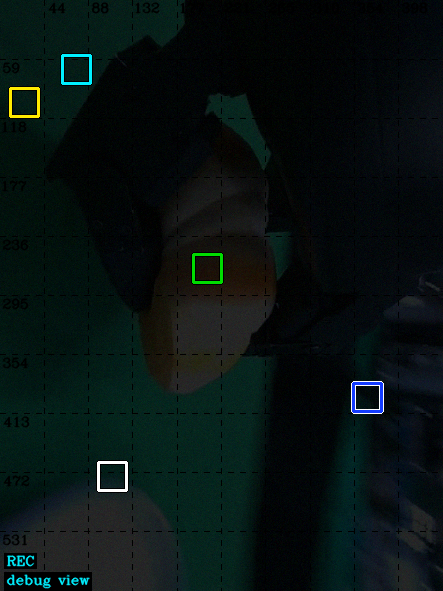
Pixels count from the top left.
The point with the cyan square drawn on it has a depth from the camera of 16.5 cm.
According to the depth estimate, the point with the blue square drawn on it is 69.8 cm from the camera.
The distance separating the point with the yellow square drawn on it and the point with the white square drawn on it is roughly 18.2 cm.
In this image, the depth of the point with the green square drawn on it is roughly 10.2 cm.
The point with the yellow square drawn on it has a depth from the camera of 14.1 cm.
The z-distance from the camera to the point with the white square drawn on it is 19.6 cm.
